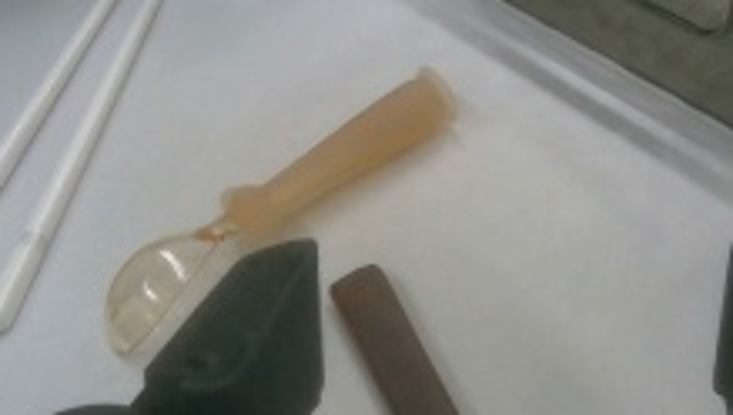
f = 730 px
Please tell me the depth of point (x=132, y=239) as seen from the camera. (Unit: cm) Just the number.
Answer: 24.5
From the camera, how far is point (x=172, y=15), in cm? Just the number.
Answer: 31.9
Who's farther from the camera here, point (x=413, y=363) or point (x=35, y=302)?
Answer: point (x=35, y=302)
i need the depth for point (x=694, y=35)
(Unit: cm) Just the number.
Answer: 20.9
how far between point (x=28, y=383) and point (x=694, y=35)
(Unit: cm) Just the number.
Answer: 21.9
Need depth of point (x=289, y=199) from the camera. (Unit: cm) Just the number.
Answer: 22.5
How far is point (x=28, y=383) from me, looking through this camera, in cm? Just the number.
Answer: 21.8
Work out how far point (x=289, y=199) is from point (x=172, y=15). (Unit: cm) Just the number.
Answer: 13.4
